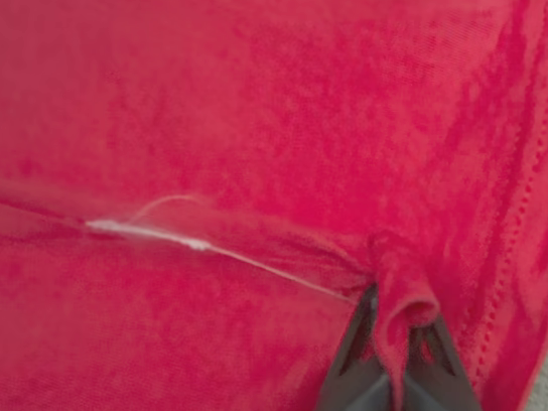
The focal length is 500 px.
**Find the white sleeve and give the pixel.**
Not in frame

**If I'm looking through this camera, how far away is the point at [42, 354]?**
4.6 inches

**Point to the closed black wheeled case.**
Not in the image

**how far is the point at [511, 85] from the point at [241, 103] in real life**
2.4 inches

